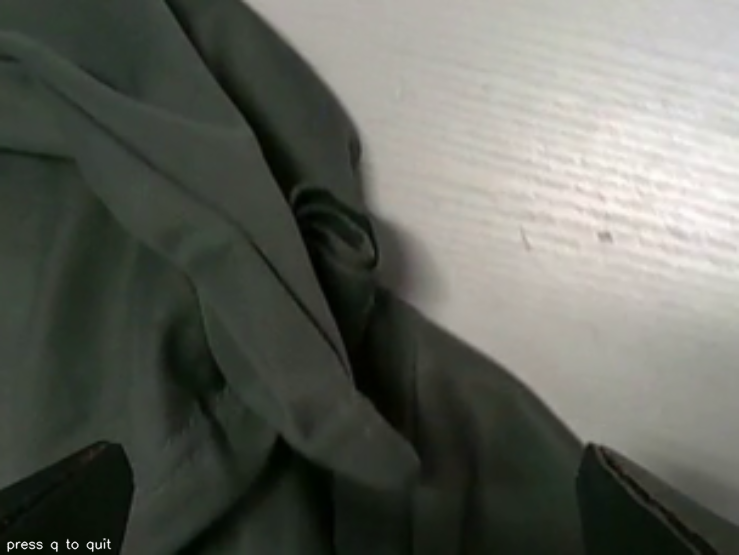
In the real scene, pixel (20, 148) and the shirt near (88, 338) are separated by 51 millimetres, point to point.
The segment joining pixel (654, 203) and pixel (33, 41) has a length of 153 millimetres.
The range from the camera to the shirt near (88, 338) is 209 millimetres.
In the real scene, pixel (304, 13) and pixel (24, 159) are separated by 83 millimetres, point to point.
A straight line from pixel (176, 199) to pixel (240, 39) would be 57 millimetres long.
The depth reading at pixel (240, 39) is 222 millimetres.
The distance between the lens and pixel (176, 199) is 186 millimetres.
